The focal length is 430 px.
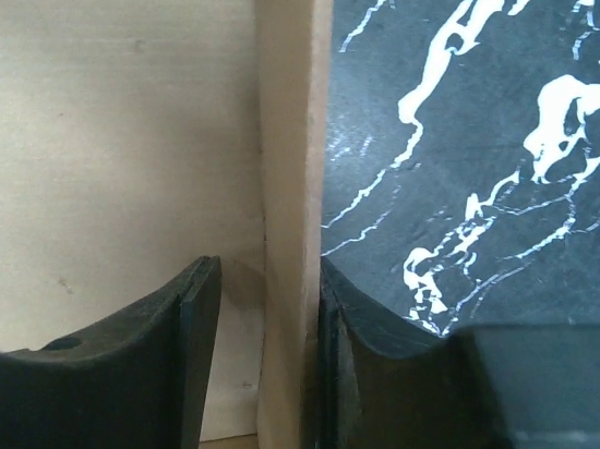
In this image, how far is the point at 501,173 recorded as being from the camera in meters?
0.17

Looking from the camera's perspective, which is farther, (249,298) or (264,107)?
(249,298)

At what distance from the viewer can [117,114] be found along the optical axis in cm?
13.1

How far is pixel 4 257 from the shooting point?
0.450 feet

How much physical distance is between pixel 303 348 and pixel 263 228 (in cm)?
5.4

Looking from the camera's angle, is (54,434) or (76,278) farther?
(76,278)

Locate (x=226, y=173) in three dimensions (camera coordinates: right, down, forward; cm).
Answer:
(-2.5, -1.7, 14.4)

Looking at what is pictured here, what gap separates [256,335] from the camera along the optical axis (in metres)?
0.17

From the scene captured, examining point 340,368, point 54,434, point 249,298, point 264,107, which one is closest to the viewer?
point 54,434

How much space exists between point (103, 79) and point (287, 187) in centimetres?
6.7

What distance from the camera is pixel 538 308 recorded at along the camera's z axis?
0.19 meters

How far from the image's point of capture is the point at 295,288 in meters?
0.12

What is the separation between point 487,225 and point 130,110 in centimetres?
13.8

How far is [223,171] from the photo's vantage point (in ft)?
0.47

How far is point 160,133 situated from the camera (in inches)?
5.35

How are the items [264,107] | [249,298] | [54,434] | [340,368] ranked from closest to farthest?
[54,434], [340,368], [264,107], [249,298]

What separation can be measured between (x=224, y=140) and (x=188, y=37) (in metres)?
0.03

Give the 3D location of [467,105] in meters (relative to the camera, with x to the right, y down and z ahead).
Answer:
(0.061, -0.043, 0.157)

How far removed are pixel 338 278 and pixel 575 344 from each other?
0.271ft

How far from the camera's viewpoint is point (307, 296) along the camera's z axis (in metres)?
0.11

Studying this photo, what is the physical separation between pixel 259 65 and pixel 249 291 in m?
0.08

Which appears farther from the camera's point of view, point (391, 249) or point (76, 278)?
point (391, 249)

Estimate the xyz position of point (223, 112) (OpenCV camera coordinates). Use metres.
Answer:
(-0.025, -0.036, 0.138)
